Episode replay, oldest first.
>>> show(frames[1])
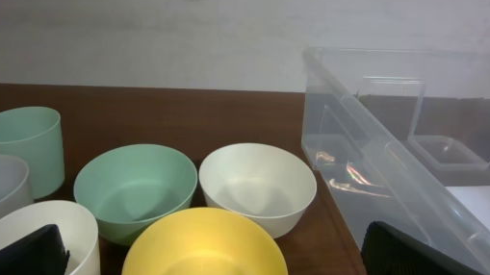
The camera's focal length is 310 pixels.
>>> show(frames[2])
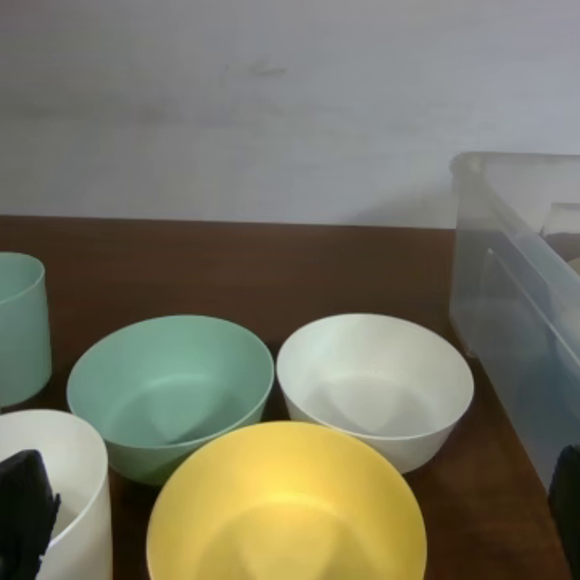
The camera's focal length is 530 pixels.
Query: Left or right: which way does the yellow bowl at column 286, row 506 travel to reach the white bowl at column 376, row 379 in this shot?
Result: Right.
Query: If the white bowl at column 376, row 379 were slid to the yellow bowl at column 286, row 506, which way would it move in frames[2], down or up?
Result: Down.
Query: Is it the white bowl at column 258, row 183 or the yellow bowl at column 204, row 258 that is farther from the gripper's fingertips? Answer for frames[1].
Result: The white bowl.
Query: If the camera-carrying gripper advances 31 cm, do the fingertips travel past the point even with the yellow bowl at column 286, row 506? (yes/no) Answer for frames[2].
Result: Yes.
